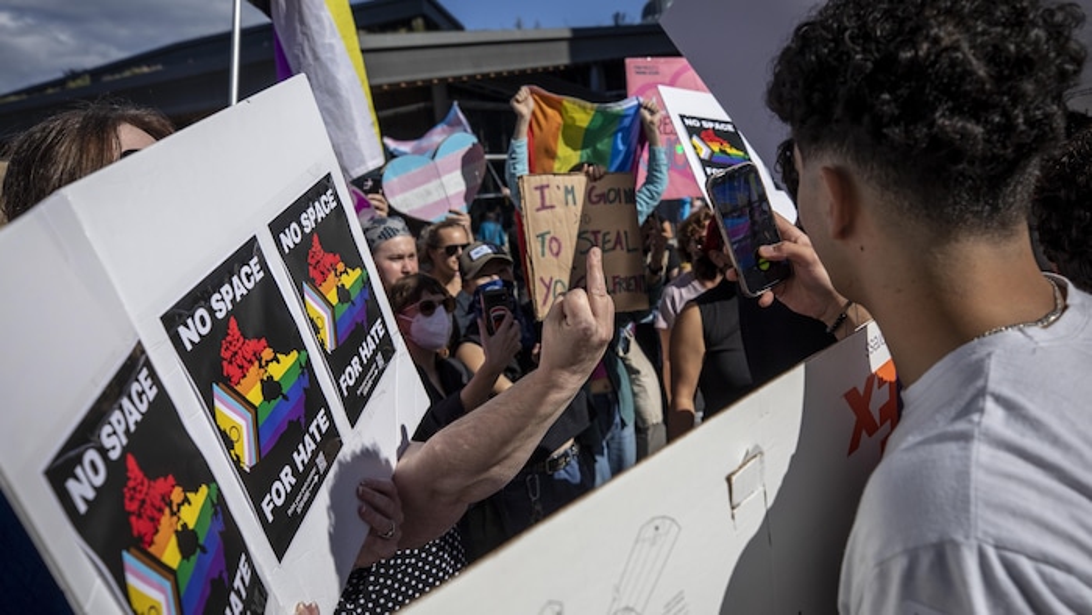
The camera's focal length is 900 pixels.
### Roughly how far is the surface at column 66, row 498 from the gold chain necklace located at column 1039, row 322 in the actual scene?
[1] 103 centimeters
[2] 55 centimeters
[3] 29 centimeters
1

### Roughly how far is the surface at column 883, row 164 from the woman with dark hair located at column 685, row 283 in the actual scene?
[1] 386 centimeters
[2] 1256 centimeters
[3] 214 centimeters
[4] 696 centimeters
3

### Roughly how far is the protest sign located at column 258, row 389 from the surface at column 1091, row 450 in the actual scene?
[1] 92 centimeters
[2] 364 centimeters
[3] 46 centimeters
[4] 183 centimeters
1

